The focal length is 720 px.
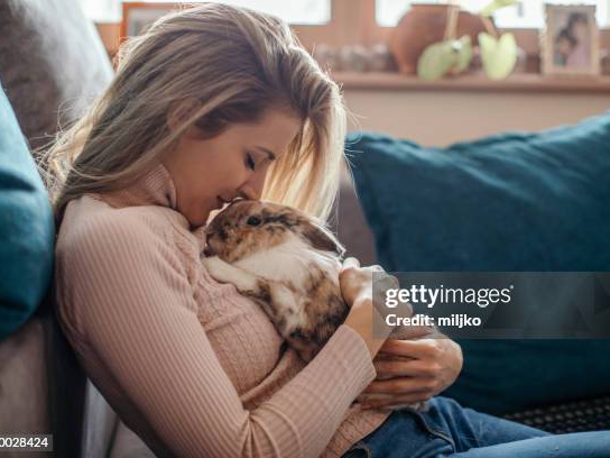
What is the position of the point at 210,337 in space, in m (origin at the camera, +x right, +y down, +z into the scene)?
(-0.11, 0.13, 0.86)

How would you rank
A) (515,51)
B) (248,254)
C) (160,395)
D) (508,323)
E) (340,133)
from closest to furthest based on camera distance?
(160,395) → (248,254) → (340,133) → (508,323) → (515,51)

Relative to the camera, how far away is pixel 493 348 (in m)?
1.40

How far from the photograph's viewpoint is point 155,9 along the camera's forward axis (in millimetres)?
2103

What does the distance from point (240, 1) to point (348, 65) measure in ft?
1.46

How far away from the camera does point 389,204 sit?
56.7 inches

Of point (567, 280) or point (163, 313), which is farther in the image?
point (567, 280)

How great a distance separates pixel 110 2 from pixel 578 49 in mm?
1511

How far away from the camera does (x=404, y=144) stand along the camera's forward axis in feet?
5.00

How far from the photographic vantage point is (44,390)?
73cm

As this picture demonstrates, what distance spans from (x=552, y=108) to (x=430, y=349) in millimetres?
1564

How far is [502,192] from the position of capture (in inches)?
57.4

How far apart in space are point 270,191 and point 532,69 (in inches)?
60.6

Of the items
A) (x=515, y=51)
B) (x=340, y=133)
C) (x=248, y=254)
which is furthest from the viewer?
(x=515, y=51)

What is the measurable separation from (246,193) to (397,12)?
162 cm

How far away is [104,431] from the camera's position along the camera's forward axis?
3.56ft

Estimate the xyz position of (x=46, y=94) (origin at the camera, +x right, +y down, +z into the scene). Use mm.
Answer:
(-382, -198, 1070)

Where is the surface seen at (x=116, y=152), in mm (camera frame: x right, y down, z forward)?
(-240, -98, 919)

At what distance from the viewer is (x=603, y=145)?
1.58m

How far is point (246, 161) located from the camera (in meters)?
0.99

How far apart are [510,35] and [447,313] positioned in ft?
4.28
